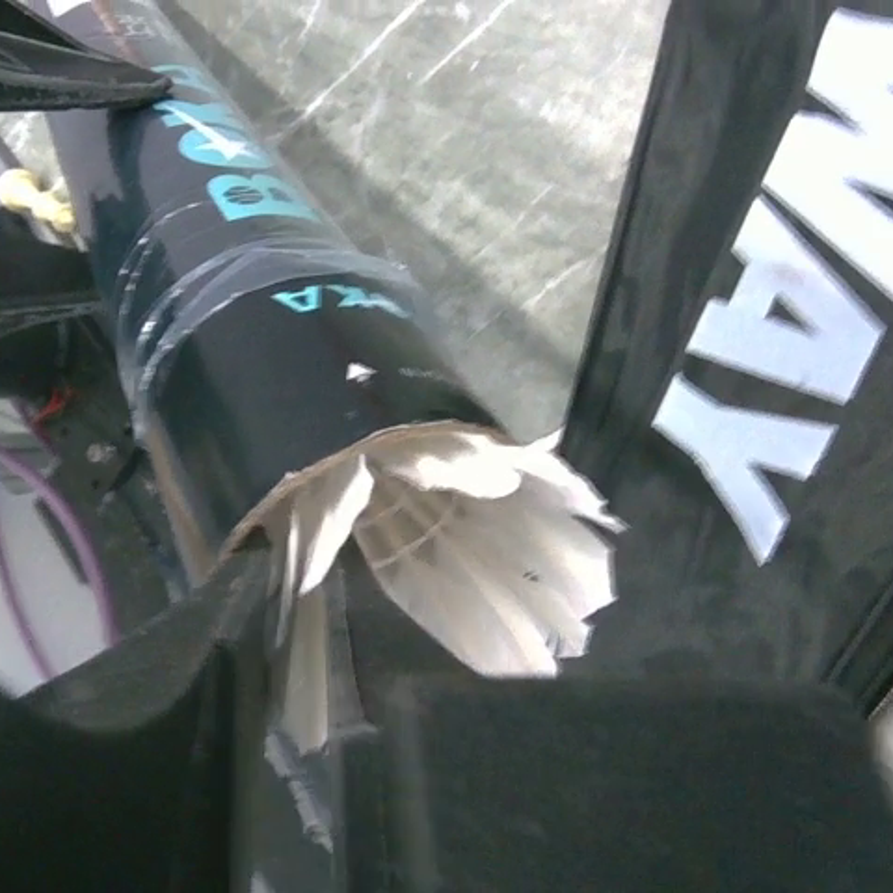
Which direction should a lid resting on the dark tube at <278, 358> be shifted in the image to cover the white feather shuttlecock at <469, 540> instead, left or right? right
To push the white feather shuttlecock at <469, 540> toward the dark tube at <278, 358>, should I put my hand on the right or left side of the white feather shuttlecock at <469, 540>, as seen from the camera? right
